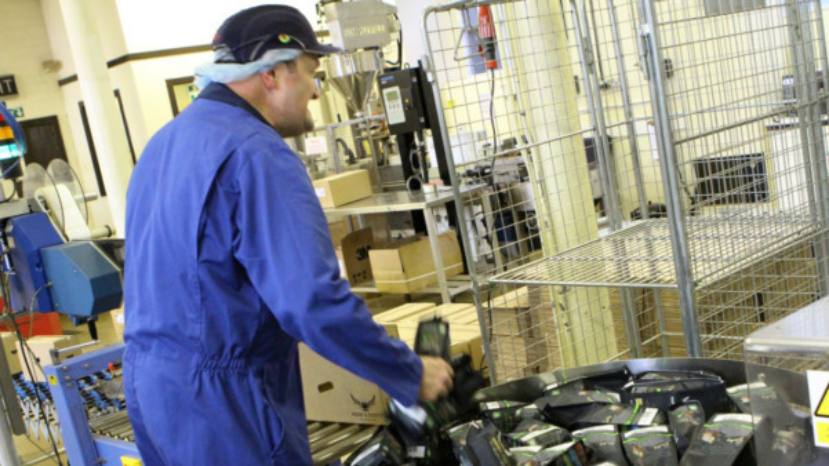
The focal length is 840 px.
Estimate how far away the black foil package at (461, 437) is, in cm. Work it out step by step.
Edges: (482, 421), (454, 453)
Physical size: about 9.2 cm
Size in pixels = sqrt((482 - 454)^2 + (453 - 421)^2) = 43 px
Depth = focal length * physical size / size in pixels = 840 * 9.2 / 43 = 179.7 cm
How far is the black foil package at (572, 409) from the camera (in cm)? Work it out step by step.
Edges: (547, 421), (607, 390)
Physical size: about 15.1 cm
Size in pixels = sqrt((607 - 547)^2 + (421 - 390)^2) = 68 px
Depth = focal length * physical size / size in pixels = 840 * 15.1 / 68 = 186.5 cm
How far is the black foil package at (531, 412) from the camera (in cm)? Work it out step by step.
Edges: (515, 413), (542, 413)
Physical size: about 6.1 cm
Size in pixels = 542 - 515 = 27 px
Depth = focal length * physical size / size in pixels = 840 * 6.1 / 27 = 189.8 cm
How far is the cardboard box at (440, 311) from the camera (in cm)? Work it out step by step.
Edges: (396, 323), (476, 312)
Physical size: about 32.9 cm
Size in pixels = sqrt((476 - 396)^2 + (323 - 312)^2) = 81 px
Depth = focal length * physical size / size in pixels = 840 * 32.9 / 81 = 341.2 cm
